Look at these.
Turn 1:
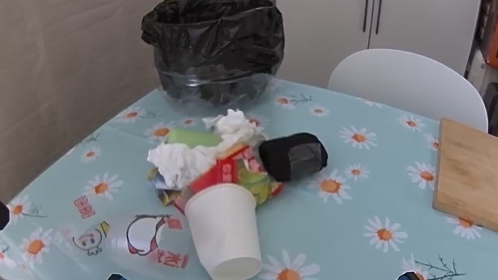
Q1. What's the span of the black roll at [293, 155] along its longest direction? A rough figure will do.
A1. ~4 inches

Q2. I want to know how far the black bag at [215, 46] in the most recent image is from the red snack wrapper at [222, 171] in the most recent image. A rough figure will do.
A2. ~8 inches

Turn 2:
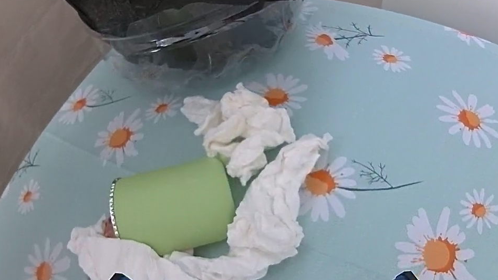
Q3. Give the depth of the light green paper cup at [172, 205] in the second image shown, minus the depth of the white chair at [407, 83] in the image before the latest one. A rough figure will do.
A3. -18 inches

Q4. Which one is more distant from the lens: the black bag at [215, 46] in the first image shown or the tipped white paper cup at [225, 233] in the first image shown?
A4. The black bag

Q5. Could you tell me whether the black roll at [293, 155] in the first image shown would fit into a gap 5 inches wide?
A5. Yes

